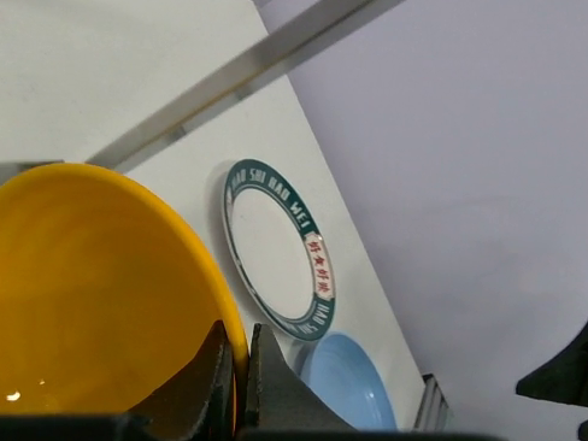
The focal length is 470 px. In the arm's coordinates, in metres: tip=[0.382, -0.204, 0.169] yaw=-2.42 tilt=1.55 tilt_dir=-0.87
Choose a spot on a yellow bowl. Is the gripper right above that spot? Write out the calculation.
Yellow bowl: at (89, 290)
Where the gripper would land: (106, 388)
Error right in the picture: about -0.024 m
Error up in the picture: about 0.029 m
Picture right, in the arm's axes = (cos(yaw), sin(yaw)) = (cos(-2.42), sin(-2.42)) = (-0.751, -0.661)
Picture up, in the arm's axes = (-sin(yaw), cos(yaw)) = (0.661, -0.751)
Move = error right * picture right + error up * picture up = -0.024 * (-0.751, -0.661) + 0.029 * (0.661, -0.751) = (0.037, -0.006) m
Goal = tip + move = (0.382, -0.204) + (0.037, -0.006) = (0.419, -0.210) m
Length of the move = sqrt(0.037^2 + (-0.006)^2) = 0.037 m
Lined up (within 0.02 m)? 0.037 >= 0.02, so no
